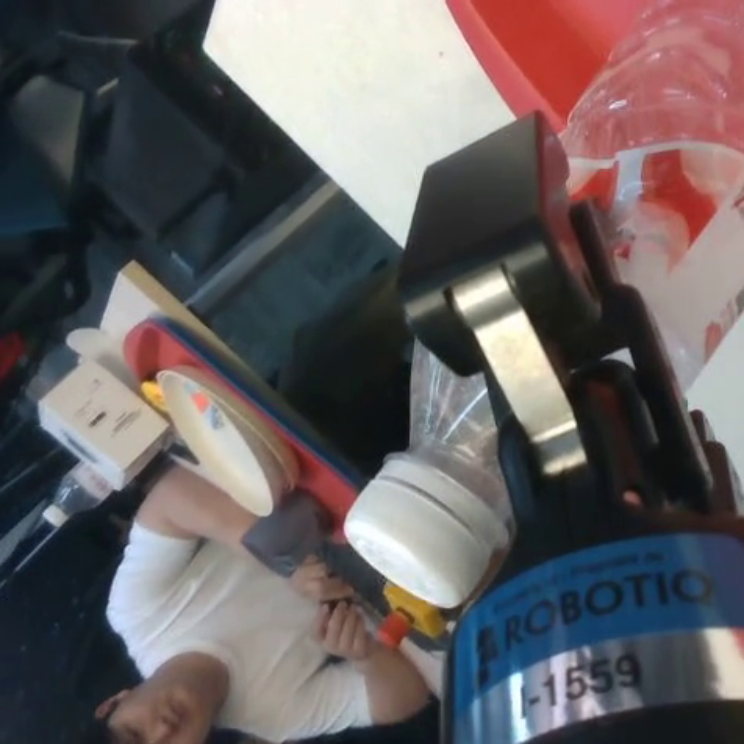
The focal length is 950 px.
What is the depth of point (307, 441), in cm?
114.6
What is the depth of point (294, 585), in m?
1.54
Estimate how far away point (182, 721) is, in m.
1.54
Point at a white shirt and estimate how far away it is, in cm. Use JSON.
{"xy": [185, 594], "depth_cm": 169.5}
